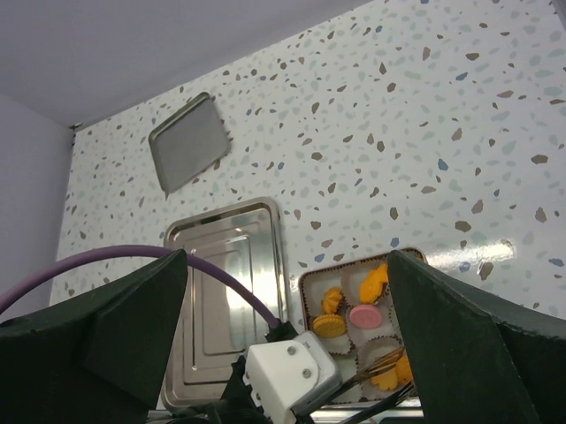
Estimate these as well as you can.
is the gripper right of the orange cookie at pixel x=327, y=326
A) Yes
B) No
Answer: B
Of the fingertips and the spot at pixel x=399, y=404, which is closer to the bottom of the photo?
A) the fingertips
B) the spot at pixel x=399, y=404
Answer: B
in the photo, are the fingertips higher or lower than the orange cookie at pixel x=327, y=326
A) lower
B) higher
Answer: B
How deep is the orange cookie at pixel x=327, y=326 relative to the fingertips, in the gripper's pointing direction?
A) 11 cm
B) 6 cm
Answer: A
